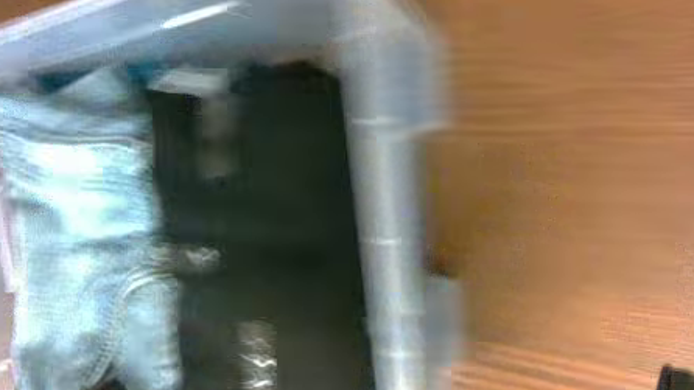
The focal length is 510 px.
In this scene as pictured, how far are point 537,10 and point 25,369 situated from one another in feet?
1.423

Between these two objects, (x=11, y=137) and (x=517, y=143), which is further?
(x=11, y=137)

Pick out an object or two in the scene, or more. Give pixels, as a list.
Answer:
- wall (400,255)

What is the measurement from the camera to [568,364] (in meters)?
0.309

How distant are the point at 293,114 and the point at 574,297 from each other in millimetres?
204

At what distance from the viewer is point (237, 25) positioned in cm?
30.8

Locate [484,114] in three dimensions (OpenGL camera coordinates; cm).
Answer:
(8.8, 5.1, -32.0)

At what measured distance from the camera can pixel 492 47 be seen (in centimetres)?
31.4

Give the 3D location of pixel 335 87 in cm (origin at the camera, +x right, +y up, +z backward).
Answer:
(-0.5, 5.2, -25.2)

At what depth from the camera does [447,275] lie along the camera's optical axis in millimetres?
344

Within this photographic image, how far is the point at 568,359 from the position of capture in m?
0.309

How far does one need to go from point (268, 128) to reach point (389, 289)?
0.321 feet

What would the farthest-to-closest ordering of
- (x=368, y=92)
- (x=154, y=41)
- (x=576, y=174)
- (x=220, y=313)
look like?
(x=154, y=41), (x=576, y=174), (x=220, y=313), (x=368, y=92)

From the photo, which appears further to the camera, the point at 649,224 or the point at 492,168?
the point at 492,168

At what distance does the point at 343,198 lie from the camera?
0.816 feet

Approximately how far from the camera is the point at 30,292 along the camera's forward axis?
1.297 feet

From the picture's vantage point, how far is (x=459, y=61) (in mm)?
325

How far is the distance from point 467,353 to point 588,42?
21.3 cm
